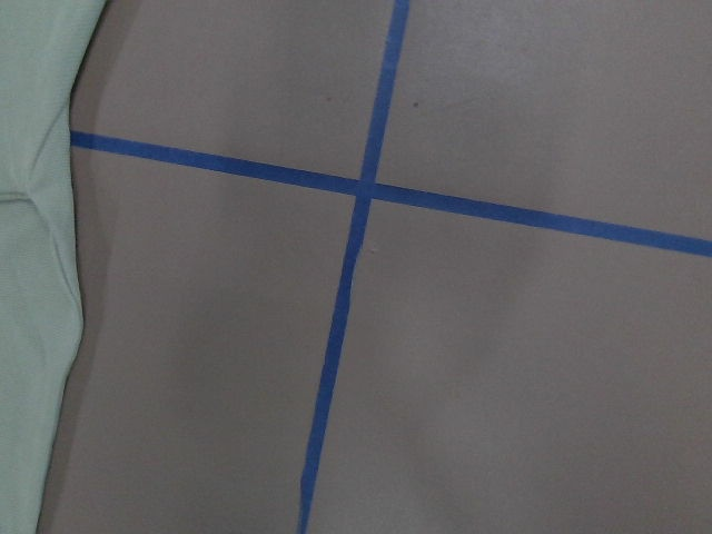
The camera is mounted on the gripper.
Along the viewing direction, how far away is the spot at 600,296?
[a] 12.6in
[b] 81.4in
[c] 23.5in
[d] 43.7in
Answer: a
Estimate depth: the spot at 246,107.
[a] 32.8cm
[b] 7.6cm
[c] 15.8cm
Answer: a
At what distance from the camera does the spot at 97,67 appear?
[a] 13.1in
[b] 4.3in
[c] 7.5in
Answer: a
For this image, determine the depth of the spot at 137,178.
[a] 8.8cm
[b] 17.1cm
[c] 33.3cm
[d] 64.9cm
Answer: c
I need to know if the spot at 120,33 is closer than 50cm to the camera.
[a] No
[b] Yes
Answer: b
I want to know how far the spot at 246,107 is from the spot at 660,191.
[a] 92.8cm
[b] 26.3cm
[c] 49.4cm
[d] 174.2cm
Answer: b
